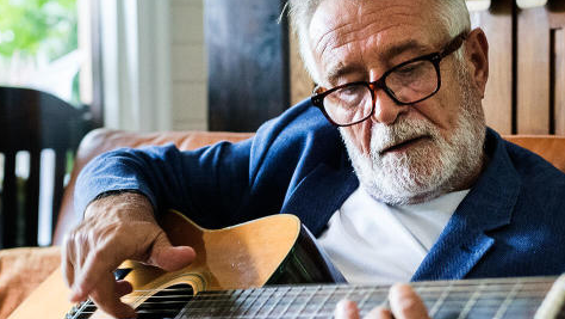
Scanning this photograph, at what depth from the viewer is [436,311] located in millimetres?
958

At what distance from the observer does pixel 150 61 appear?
3.60 metres

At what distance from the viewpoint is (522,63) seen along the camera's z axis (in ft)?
7.24

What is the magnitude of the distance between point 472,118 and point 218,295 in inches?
20.9

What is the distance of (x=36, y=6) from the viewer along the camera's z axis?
3240 millimetres

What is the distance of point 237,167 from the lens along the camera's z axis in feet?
6.31

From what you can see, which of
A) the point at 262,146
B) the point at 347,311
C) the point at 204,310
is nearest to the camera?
the point at 347,311

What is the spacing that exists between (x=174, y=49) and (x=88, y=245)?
2180 millimetres

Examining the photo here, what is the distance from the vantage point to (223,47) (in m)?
3.27

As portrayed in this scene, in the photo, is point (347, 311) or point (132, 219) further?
point (132, 219)

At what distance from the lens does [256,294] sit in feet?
4.12

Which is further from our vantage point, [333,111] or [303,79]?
[303,79]

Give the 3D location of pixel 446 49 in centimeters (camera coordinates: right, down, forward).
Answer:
(26, -17, 154)

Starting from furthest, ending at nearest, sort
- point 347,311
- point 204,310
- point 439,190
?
point 439,190, point 204,310, point 347,311

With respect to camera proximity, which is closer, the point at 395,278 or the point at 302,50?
the point at 395,278

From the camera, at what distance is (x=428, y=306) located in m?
0.98

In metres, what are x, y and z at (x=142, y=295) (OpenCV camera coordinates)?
(-0.21, 0.21, 1.49)

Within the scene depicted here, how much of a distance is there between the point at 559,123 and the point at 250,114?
129 cm

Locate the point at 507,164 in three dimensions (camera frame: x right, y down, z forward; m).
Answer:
(0.35, 0.01, 1.50)

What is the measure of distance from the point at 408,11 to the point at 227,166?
1.79ft

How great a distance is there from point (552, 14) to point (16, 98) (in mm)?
1716

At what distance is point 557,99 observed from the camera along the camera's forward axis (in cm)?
216

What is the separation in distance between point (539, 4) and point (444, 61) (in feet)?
2.33
